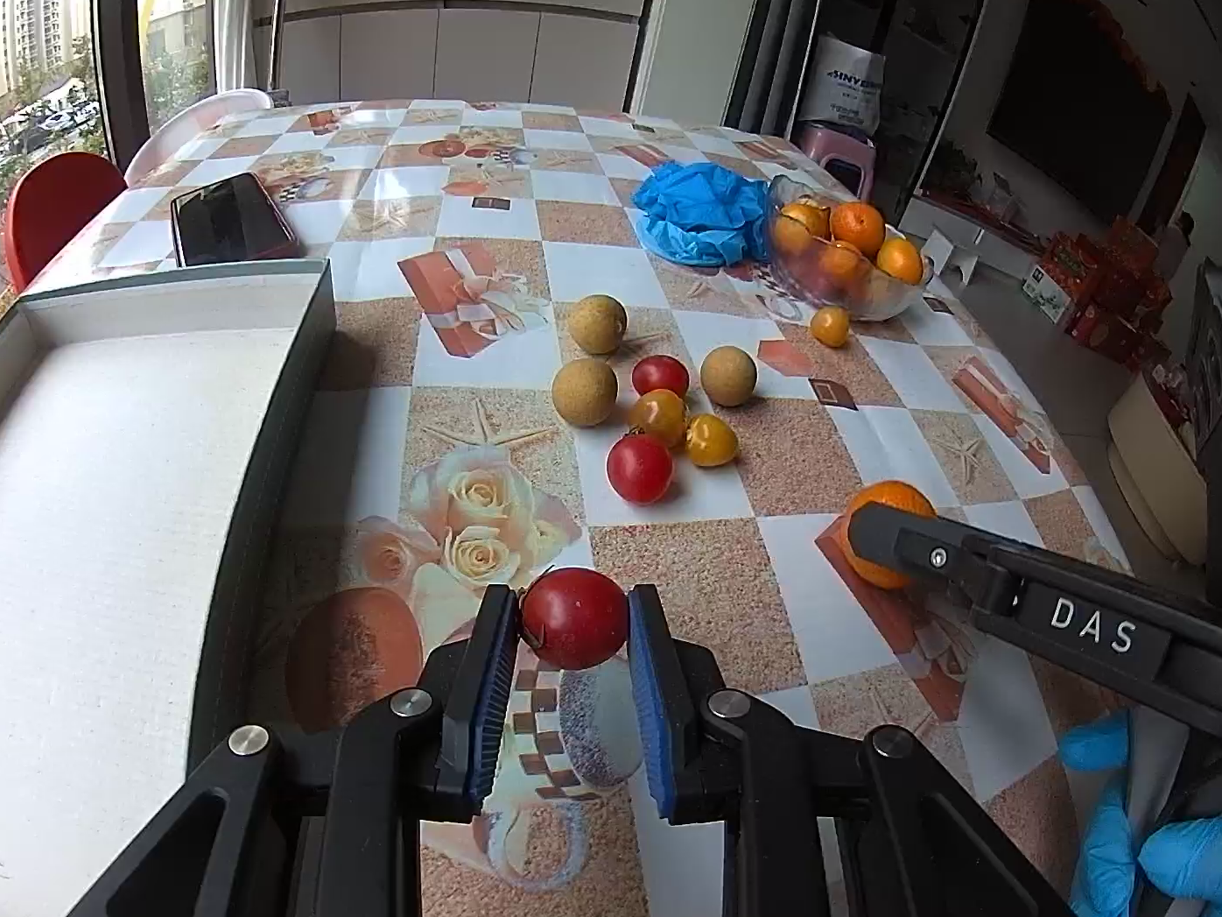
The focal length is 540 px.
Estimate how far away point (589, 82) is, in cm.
131.1
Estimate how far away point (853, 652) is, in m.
0.161
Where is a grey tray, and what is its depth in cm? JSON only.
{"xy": [278, 425], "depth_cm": 15.9}
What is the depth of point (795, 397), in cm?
24.5
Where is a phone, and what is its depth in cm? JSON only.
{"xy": [232, 219], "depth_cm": 27.7}
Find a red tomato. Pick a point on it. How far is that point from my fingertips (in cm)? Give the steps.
Where the fingertips would meet: pixel (571, 602), depth ≈ 13.1 cm
Red tomato: pixel (576, 617), depth ≈ 10.7 cm
Ahead = object depth − fingertip depth = 10.7 − 13.1 = -2.4 cm
Right of the fingertips ≈ 0.1 cm
Down from the fingertips ≈ -0.3 cm
Straight-line distance = √(ahead² + right² + down²) = √((-2.4)² + 0.1² + (-0.3)²) = 2.4 cm
